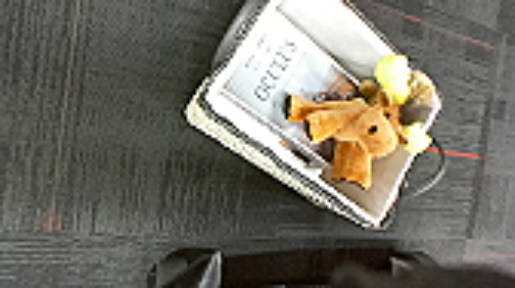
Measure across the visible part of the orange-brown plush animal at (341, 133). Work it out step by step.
True size ~ 13.1 cm
Endpoints: (331, 173), (349, 102)
Apparent size = sqrt((349 - 331)**2 + (173 - 102)**2) = 73 px
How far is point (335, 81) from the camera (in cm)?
51.9
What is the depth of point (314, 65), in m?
0.505
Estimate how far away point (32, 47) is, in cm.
44.5
